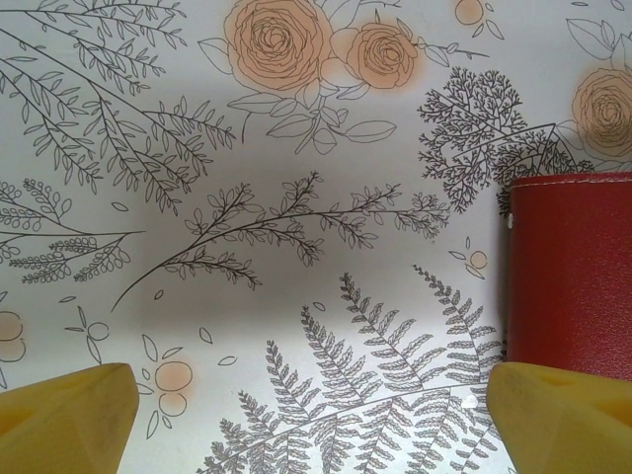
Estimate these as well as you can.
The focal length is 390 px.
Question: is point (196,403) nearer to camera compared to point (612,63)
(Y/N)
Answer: Y.

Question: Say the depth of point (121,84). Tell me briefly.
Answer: Close to 0.135 m.

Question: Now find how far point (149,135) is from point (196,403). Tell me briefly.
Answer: My estimate is 0.098 m.

